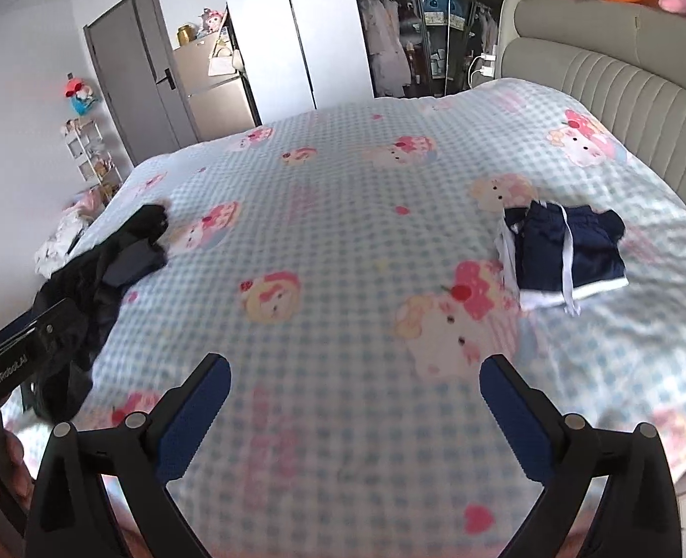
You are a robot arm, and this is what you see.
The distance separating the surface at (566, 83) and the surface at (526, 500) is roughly 1064 millimeters.
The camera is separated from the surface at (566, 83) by 611 millimeters.
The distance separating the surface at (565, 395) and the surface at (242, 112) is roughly 2292 millimeters.
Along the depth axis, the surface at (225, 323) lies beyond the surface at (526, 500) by 287 millimeters.
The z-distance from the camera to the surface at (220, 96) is 1760 millimeters.
